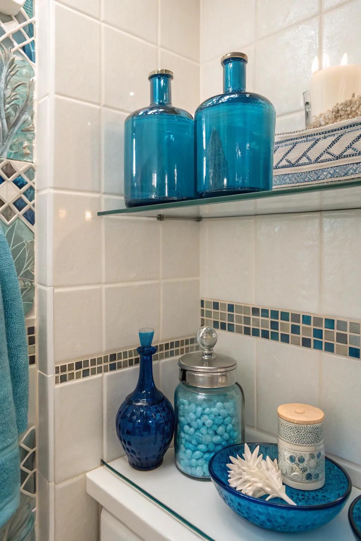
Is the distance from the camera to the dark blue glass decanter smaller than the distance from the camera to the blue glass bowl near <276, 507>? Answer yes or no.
no
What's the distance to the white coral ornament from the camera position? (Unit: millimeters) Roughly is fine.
767 mm
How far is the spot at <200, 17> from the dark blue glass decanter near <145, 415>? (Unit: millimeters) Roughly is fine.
776 mm
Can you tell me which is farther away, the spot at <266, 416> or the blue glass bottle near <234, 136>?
the spot at <266, 416>
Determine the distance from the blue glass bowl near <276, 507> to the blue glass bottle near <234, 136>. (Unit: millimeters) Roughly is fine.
503 mm
